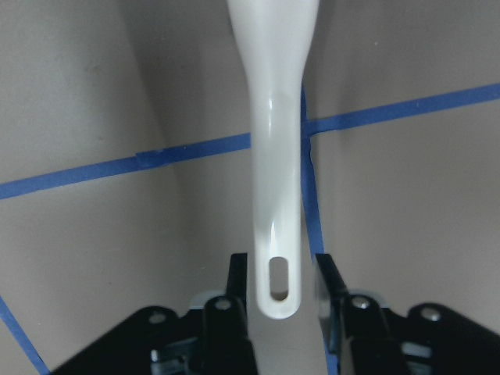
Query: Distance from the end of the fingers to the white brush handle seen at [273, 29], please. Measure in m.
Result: Something like 0.100 meters.
